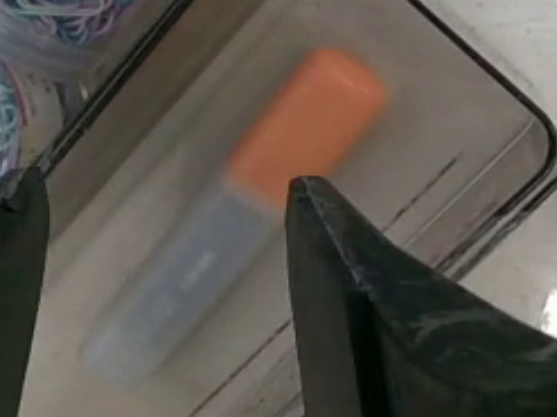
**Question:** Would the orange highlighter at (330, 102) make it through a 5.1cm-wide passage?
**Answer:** yes

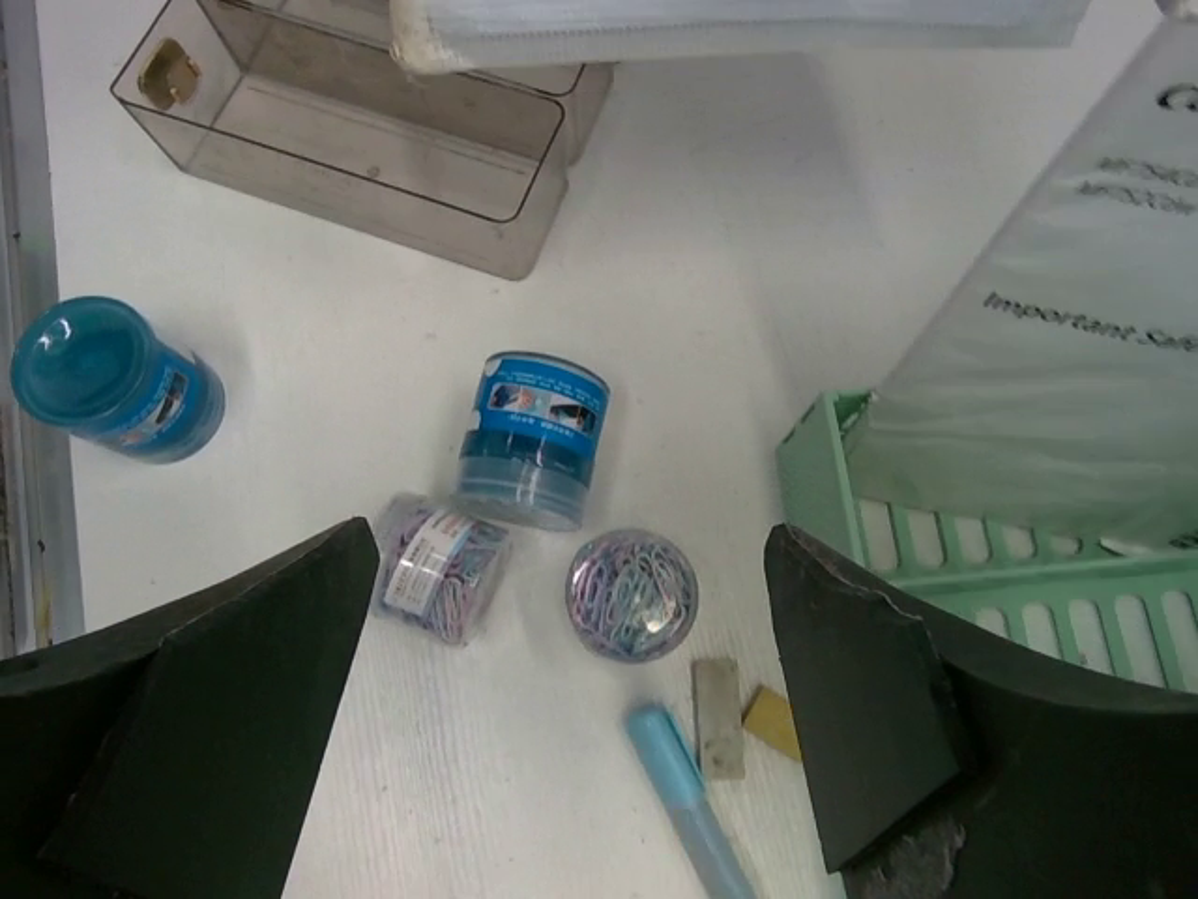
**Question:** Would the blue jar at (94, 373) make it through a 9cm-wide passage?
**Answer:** yes

